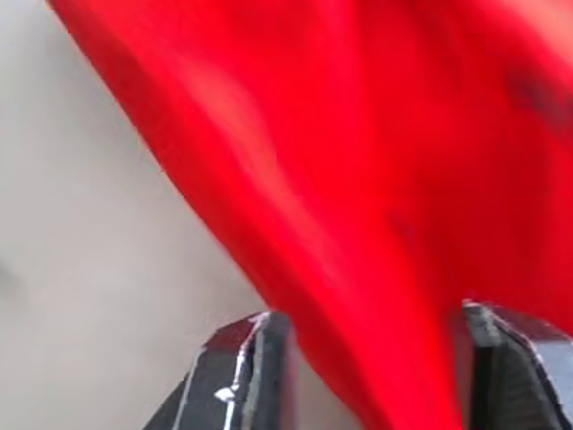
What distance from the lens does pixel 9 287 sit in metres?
0.152

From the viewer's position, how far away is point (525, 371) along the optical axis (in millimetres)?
69

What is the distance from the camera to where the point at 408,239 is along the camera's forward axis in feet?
0.438

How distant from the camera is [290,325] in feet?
0.291

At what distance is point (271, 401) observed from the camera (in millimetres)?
67

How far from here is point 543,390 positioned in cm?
6.5

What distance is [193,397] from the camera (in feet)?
0.225
